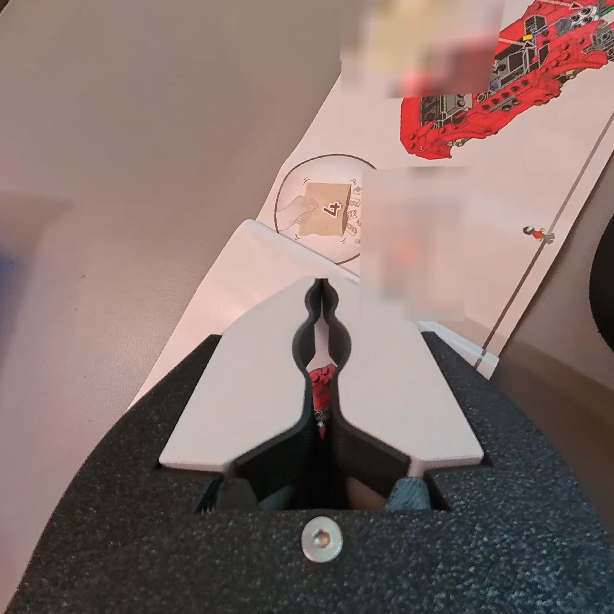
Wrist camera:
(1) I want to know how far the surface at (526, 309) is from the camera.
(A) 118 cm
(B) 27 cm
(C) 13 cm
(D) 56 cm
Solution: C
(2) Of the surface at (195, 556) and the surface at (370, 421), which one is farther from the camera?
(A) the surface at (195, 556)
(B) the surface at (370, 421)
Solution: B
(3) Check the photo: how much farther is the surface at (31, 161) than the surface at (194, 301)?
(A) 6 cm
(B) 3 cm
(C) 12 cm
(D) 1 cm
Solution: A
